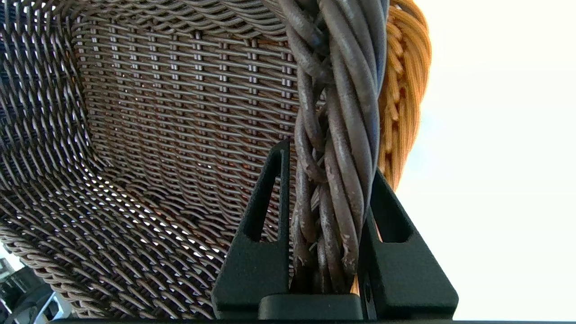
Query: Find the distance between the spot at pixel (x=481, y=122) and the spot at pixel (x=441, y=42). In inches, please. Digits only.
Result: 2.5
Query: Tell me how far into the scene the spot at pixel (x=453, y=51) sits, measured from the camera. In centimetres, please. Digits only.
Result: 19.9
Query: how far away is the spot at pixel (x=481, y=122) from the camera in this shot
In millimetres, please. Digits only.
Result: 206
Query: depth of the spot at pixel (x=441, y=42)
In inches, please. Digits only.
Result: 7.9
